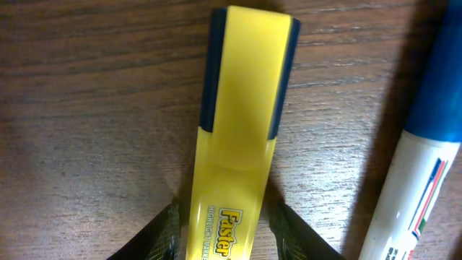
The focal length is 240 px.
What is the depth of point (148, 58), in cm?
7.5
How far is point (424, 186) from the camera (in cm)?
7.5
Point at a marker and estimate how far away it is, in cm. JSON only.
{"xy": [430, 140], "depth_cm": 7.0}
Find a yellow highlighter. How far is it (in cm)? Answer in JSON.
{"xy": [254, 35], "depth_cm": 5.8}
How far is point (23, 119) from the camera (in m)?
0.083
